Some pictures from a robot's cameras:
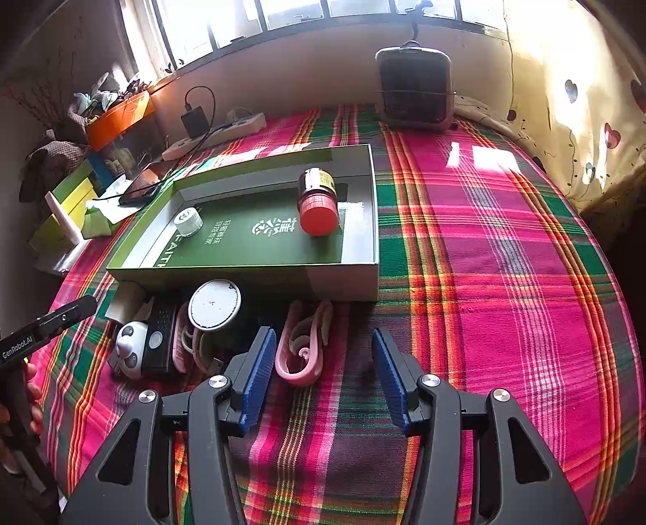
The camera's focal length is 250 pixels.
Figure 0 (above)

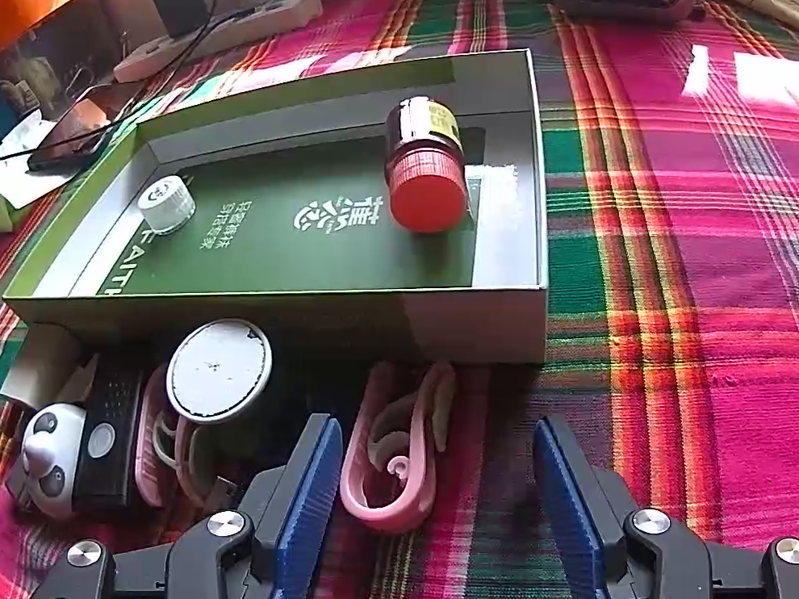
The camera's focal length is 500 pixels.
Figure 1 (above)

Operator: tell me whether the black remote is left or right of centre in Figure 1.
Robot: left
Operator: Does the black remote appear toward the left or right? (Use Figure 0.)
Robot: left
